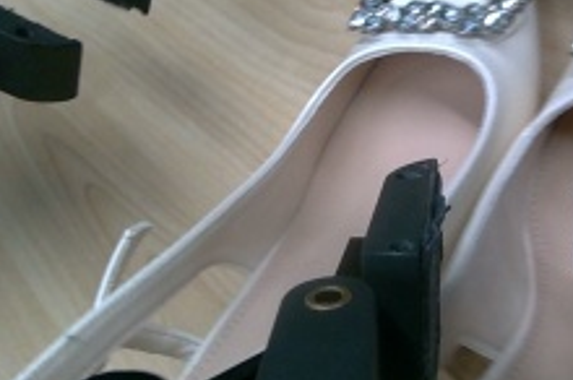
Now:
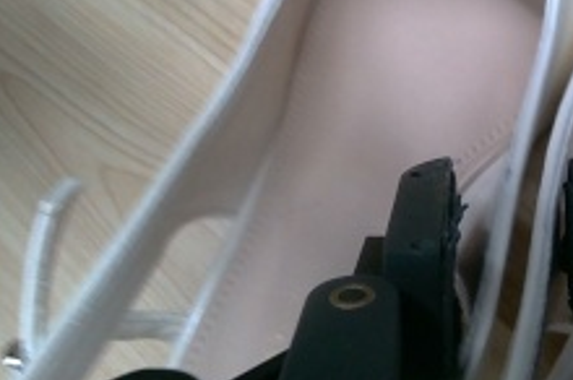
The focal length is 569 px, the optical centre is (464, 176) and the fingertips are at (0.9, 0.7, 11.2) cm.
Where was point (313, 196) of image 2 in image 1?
[315, 257]
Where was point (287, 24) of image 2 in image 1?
[313, 137]
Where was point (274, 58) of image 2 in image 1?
[300, 161]
